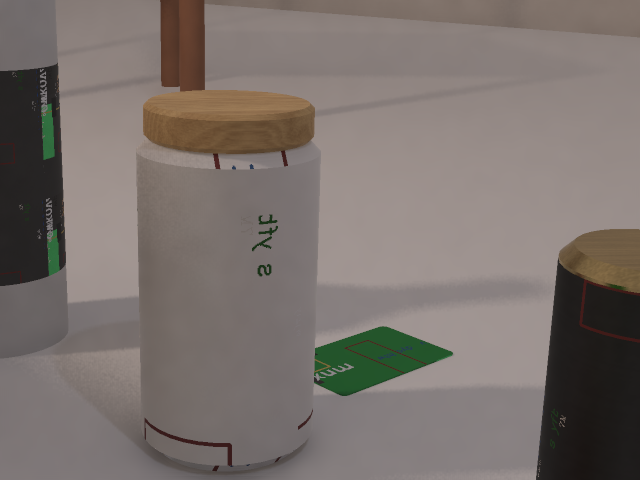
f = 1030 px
### what is distance between the jar at (227, 275) and the card at (371, 359)
(Unit: cm) Digits only.
17.0

### Which one is closer to the lens, the spot at (16, 158) or the jar at (227, 275), in this image?
jar at (227, 275)

### How much depth separates the card at (371, 359) from the spot at (83, 98)? (Unit: cm) Digits only.
83.7

### Which one's nearer, the spot at (634, 432) or the spot at (13, 340)?
spot at (634, 432)

### What is the depth value of the spot at (18, 5)? (Unit: cm) Digits only.
50.0

